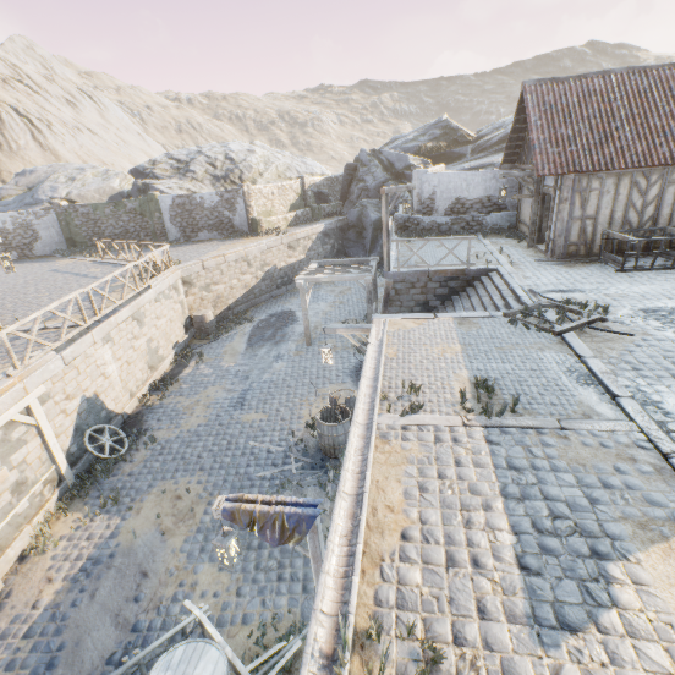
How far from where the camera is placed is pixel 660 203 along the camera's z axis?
42.9 feet

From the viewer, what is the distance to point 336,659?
342 cm

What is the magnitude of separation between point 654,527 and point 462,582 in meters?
2.31

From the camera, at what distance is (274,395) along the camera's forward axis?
1374 centimetres

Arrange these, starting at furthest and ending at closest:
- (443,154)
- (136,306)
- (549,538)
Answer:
(443,154) > (136,306) > (549,538)

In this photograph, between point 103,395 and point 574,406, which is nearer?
point 574,406

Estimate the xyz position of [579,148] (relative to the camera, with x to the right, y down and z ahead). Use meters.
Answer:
(8.06, -6.32, 13.21)

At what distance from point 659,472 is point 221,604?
7.39 metres

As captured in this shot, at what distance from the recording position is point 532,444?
5.75 metres

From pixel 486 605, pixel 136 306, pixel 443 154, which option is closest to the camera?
pixel 486 605

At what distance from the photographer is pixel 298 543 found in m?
5.46

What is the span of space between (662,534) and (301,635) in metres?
5.39

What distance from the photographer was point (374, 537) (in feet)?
14.9

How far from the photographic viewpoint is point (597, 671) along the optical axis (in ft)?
10.7

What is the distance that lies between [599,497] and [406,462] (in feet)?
7.71

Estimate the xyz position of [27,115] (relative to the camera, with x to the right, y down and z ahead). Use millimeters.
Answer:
(-38440, -27502, 47830)

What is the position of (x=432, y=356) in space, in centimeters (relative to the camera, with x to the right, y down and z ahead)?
(205, 41, 853)

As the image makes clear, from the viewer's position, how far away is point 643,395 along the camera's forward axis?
21.6 feet

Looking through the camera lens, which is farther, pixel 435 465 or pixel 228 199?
pixel 228 199

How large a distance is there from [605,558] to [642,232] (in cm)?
1347

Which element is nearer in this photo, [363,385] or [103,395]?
[363,385]

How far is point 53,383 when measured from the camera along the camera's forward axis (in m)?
10.1

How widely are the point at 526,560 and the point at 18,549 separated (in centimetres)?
1031
